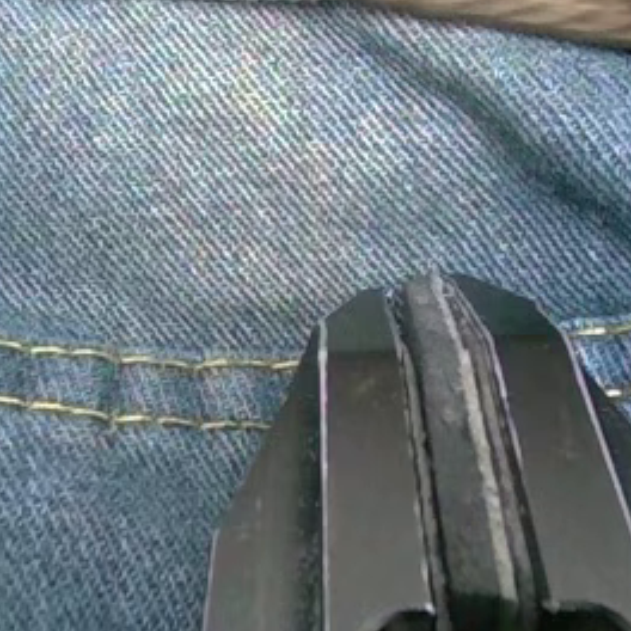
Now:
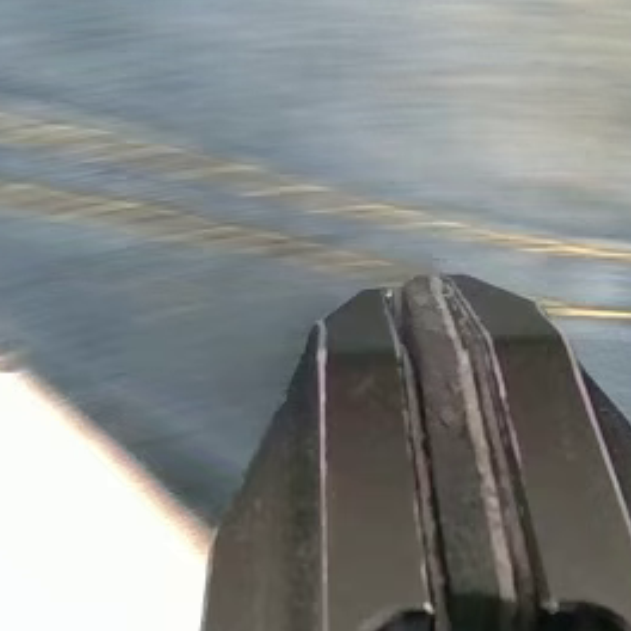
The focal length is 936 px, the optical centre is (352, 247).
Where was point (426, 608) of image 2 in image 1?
on the gripper
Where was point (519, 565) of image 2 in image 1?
on the gripper
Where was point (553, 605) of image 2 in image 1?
on the gripper
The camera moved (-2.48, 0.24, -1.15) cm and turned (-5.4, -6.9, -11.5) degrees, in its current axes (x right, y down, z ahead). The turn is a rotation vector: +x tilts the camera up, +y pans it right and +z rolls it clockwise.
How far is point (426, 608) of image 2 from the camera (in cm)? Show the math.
Match in image 1: it moves with the camera, so can't triangulate
Depth by eye ≈ 5.5 cm
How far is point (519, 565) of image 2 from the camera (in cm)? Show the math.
Match in image 1: it moves with the camera, so can't triangulate
Depth by eye ≈ 5.9 cm
